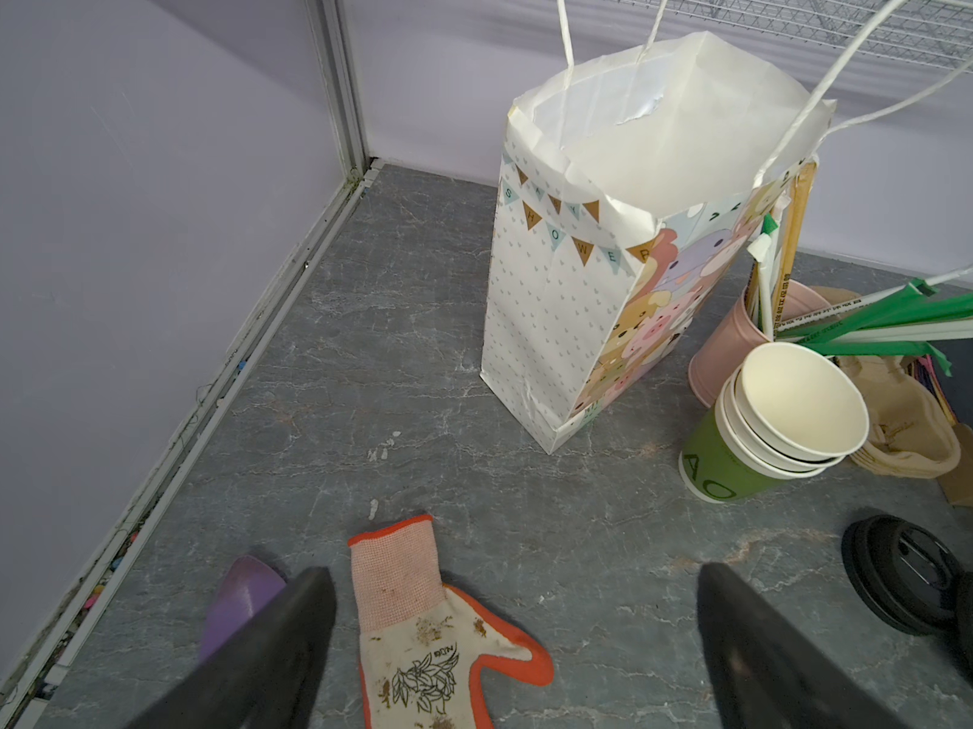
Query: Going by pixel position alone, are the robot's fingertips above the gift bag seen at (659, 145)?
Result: no
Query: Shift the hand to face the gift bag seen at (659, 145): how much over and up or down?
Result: 14.4 centimetres right; 8.2 centimetres up
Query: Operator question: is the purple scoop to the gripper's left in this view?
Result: yes
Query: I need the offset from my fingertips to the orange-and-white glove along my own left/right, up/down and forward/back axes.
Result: 5.3 centimetres left; 21.9 centimetres down; 12.1 centimetres forward
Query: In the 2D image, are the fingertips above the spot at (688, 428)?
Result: no
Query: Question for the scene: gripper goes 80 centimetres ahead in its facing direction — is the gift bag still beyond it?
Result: no
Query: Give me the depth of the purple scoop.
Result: 31.2 centimetres
